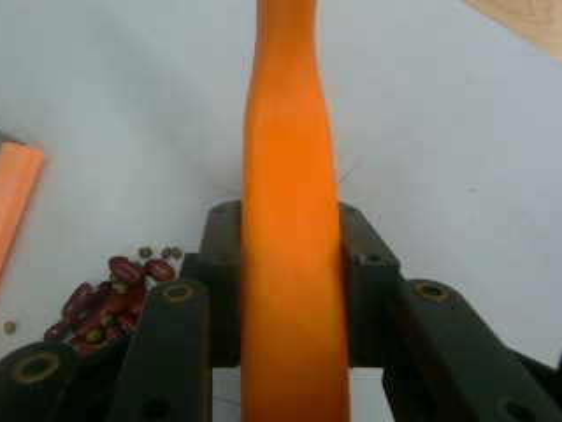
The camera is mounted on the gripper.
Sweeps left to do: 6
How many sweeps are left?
There are 6 sweeps left.
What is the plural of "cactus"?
Cacti or cactuses
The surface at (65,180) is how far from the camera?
roughly 16.6 cm
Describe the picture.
A dark gripper holds an orange handle above a pale surface, with a small pile of dark red and green beans to the left and part of another orange object at the left edge.
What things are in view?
Orange handle, gripper jaws, red beans, small green beans, another orange object
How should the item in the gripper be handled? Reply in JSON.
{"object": "orange handle", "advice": "Keep a firm, steady grip and move it slowly so it doesn't scatter the beans."}
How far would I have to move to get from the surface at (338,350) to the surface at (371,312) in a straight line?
roughly 1.0 cm
